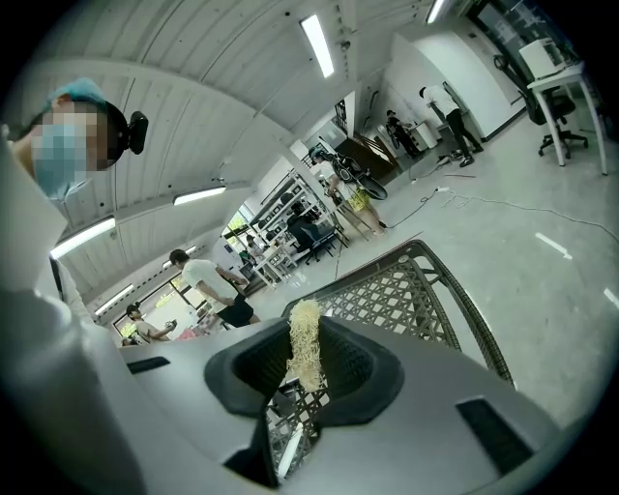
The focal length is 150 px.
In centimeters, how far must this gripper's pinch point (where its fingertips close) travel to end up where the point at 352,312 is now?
33.4

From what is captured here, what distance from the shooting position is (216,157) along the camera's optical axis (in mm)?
2196

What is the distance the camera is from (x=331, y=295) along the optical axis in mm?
515

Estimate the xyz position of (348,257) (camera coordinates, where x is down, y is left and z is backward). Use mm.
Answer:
(188, -625, -2187)

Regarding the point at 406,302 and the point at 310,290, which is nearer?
the point at 406,302

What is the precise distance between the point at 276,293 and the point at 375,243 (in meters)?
2.382

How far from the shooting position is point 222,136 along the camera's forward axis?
1889 mm

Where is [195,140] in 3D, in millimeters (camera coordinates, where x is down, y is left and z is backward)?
(-1541, 1643, -1551)

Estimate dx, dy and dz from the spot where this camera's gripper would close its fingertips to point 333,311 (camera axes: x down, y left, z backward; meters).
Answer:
(0.159, -0.088, -0.333)

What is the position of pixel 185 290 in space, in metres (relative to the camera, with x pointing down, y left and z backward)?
(1.663, 4.513, -4.326)

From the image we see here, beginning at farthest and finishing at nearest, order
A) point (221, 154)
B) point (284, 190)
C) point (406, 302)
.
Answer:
point (284, 190), point (221, 154), point (406, 302)

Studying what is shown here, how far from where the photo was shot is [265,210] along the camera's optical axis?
3.866 meters

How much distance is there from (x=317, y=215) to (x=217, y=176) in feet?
8.288

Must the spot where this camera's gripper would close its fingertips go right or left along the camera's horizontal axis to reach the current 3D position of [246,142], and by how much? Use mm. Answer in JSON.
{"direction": "left", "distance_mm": 1214}

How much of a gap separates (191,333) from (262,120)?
4941mm

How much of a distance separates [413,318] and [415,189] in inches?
120.17

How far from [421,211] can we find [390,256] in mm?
1865

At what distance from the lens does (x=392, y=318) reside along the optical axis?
28.0 cm

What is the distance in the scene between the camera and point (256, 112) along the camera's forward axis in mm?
1717

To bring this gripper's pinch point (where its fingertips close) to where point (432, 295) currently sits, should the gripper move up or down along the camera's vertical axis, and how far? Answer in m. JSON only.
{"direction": "down", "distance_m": 0.052}

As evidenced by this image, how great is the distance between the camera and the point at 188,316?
3963mm

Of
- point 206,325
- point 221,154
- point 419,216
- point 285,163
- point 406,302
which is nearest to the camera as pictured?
point 406,302

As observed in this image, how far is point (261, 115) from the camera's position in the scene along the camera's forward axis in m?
1.873

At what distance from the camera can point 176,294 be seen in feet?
13.058

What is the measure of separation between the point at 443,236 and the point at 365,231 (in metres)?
1.520

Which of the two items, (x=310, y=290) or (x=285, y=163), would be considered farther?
(x=285, y=163)

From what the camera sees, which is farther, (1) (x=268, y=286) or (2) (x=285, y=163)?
(2) (x=285, y=163)
